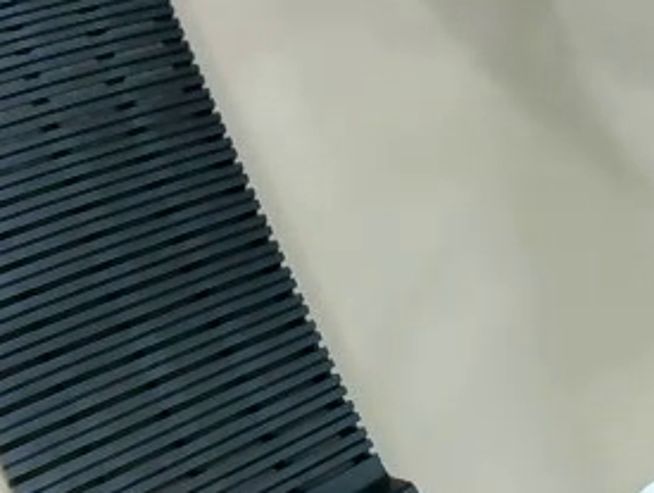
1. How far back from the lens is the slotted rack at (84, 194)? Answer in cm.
42.4 centimetres
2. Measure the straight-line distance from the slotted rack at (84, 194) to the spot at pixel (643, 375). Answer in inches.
15.1 inches
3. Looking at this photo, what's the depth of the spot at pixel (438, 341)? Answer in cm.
50.4 centimetres
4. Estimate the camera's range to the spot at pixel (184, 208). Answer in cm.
44.4 centimetres
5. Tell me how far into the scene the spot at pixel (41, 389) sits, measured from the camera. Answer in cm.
38.7 centimetres
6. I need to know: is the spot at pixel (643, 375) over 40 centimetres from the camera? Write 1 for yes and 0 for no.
1
